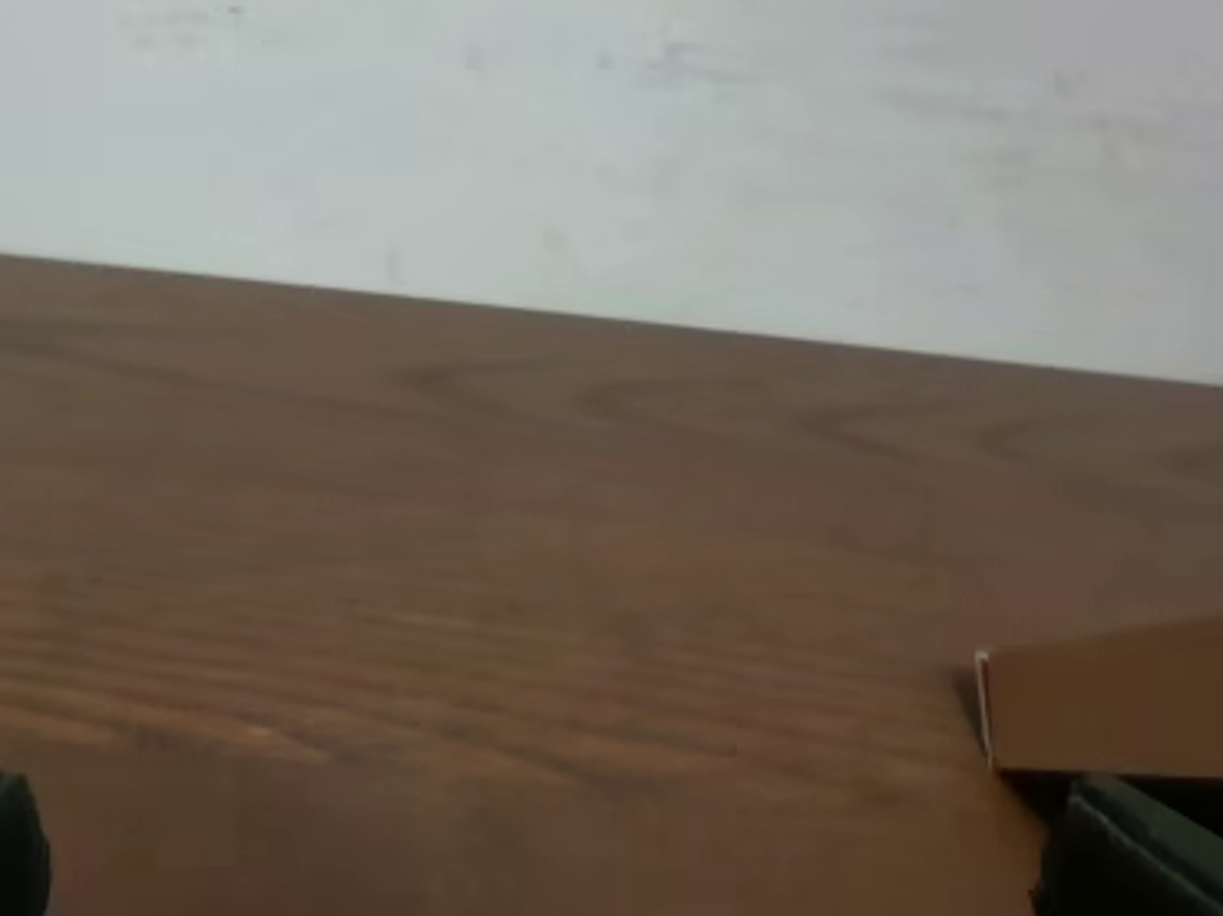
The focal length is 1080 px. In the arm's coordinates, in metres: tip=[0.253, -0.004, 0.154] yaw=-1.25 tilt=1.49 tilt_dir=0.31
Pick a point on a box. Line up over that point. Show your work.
Box: at (1181, 699)
Spot straight below the gripper: below the picture
Offset right in the picture ≈ 0.173 m
Offset up in the picture ≈ 0.133 m
Picture right, in the arm's axes = (cos(yaw), sin(yaw)) = (cos(-1.25), sin(-1.25)) = (0.315, -0.949)
Picture up, in the arm's axes = (-sin(yaw), cos(yaw)) = (0.949, 0.315)
Move = offset right × picture right + offset up × picture up = 0.173 × (0.315, -0.949) + 0.133 × (0.949, 0.315) = (0.181, -0.122) m
Target = tip + move = (0.253, -0.004) + (0.181, -0.122) = (0.434, -0.126) m
Distance to move = √(0.181² + (-0.122)²) = 0.218 m
Lined up already (within 0.02 m)? 0.218 ≥ 0.02, so no
